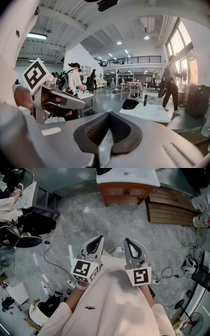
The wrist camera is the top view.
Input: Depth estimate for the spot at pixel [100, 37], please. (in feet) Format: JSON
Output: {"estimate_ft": 17.7}
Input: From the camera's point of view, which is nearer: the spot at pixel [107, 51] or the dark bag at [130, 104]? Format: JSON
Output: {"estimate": "dark bag at [130, 104]"}
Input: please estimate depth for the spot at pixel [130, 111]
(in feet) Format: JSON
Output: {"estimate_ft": 2.1}
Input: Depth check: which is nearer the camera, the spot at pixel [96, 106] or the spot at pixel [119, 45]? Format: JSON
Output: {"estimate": "spot at pixel [96, 106]"}
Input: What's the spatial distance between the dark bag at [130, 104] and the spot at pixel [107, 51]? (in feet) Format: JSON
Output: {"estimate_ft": 26.8}
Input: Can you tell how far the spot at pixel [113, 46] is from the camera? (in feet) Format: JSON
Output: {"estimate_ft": 21.3}
